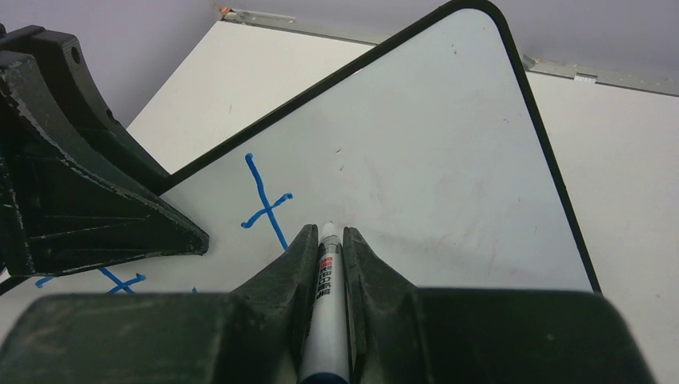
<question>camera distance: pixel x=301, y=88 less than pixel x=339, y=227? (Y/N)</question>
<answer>N.</answer>
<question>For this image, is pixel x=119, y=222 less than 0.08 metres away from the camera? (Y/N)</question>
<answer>N.</answer>
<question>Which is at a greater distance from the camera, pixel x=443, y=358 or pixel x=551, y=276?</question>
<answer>Pixel x=551, y=276.</answer>
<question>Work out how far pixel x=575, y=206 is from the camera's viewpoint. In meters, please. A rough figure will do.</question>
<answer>Approx. 0.37 metres.</answer>
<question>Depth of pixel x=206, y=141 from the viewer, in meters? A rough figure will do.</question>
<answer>Approx. 0.57 metres.</answer>
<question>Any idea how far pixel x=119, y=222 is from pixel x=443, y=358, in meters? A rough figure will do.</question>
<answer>Approx. 0.18 metres.</answer>
